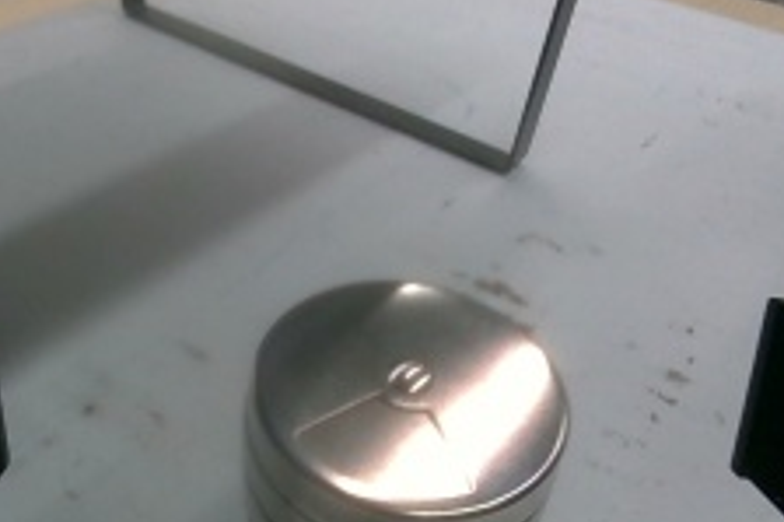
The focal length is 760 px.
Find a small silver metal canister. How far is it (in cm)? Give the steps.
Pixel: (407, 432)
Opposite edges: (251, 495), (541, 505)
Span in pixels = sqrt((541 - 251)^2 + (505 - 495)^2) = 290 px
Actual span ≈ 3.5 cm
Depth = focal length * actual span / span in pixels = 760 * 3.5 / 290 = 9.2 cm
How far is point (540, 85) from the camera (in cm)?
26.5
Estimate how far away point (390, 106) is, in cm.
31.5
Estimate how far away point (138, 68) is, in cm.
33.3
